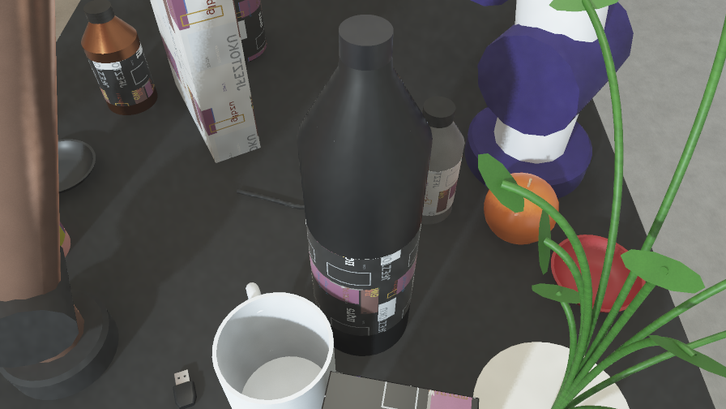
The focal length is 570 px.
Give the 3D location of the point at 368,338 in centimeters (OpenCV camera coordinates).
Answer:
(0.5, 11.6, 49.7)

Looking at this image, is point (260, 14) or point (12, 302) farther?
point (260, 14)

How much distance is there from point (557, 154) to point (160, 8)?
17.98 inches

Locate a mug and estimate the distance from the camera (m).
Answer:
(274, 352), 0.506 m

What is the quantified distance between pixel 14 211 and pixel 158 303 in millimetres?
218

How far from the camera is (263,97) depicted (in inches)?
29.68

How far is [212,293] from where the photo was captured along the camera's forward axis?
56.4cm

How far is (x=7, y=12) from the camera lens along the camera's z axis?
27.8cm

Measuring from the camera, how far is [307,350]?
1.640 feet

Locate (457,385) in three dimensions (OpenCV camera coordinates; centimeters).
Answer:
(8.3, 15.9, 50.6)

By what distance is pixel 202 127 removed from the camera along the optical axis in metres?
0.662

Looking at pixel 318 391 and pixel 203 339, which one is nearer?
pixel 318 391

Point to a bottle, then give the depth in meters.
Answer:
[117,60], 0.670 meters

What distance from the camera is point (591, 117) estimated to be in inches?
28.89

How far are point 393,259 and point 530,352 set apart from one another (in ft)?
0.402

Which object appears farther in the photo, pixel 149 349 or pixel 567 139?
pixel 567 139

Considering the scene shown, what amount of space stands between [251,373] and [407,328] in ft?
0.485

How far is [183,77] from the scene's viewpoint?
65.4cm

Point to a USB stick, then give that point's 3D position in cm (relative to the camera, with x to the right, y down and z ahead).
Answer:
(184,390), at (-15.3, 16.0, 49.2)

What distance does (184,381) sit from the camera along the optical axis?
0.499m
